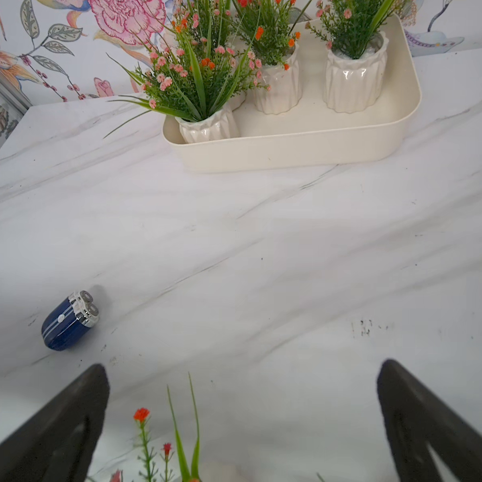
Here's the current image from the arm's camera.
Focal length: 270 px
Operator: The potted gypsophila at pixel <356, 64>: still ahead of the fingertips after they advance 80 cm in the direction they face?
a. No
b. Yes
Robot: a.
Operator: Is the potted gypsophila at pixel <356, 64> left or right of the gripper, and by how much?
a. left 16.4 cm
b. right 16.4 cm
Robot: b.
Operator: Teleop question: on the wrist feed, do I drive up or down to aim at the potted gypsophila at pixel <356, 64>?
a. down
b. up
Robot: b.
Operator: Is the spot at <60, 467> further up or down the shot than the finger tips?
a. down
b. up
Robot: a.
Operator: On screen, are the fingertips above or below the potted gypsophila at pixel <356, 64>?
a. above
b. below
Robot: b.
